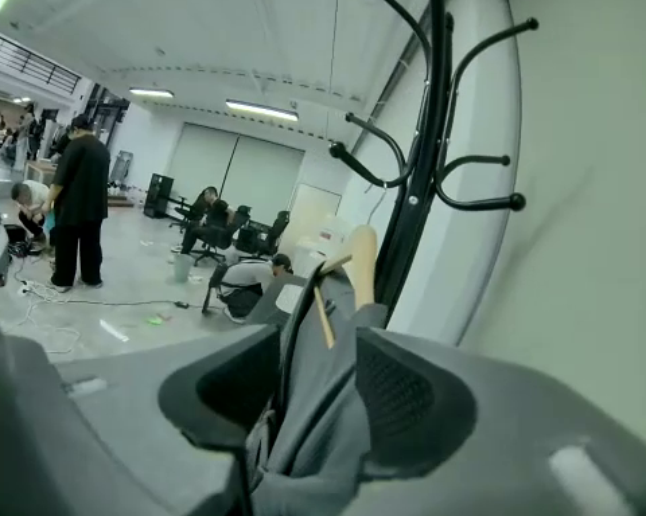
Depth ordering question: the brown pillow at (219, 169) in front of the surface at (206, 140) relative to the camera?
not in view
Please compute the straight-line distance between the surface at (334, 82) and the surface at (155, 202).
roughly 15.2 feet
Any rack in view?
yes
Find out if the surface at (163, 285) is farther than 12 feet from the camera
no
